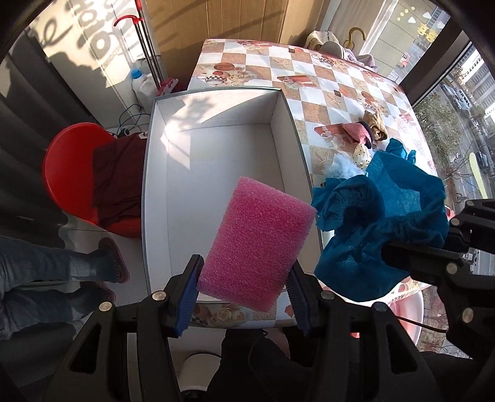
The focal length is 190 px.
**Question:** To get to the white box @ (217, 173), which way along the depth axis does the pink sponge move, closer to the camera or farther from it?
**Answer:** farther

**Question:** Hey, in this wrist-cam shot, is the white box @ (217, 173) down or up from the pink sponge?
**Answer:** up

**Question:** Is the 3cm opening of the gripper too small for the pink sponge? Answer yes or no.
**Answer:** yes

